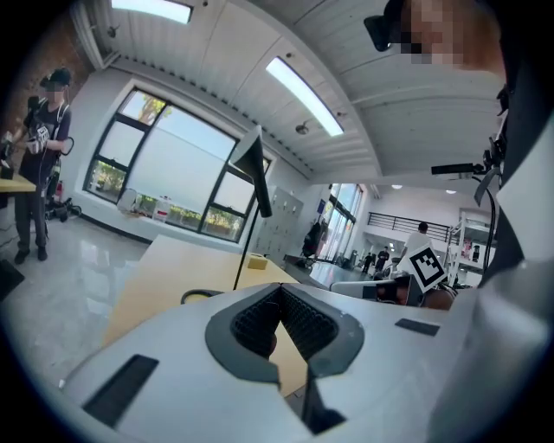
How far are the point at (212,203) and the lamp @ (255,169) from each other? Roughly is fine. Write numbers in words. Eight feet
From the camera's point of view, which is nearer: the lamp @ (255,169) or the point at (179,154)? The lamp @ (255,169)
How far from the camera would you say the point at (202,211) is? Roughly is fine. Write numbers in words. Eight feet
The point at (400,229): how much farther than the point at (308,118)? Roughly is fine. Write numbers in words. Ten feet
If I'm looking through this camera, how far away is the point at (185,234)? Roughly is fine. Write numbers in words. Seven feet
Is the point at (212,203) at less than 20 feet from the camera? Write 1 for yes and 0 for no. 1
